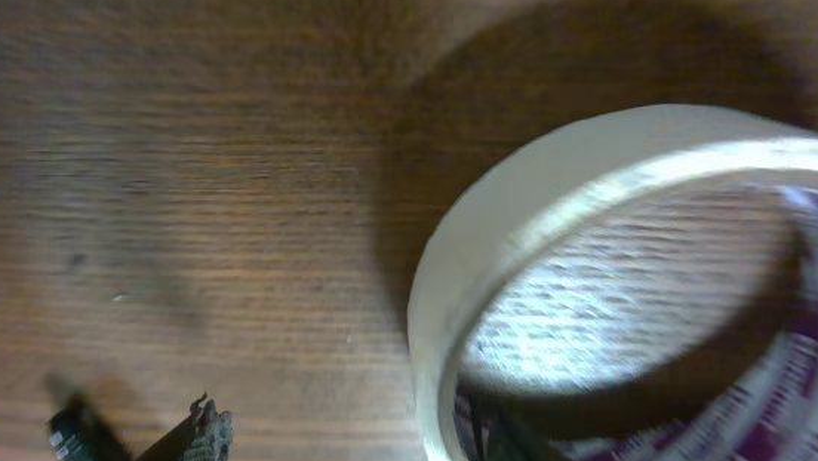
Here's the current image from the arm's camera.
whats the distance gripper tips -> the tape roll at (x=630, y=154)
(Unit: cm) Reply in plain English. Answer: 6.9cm, roughly.
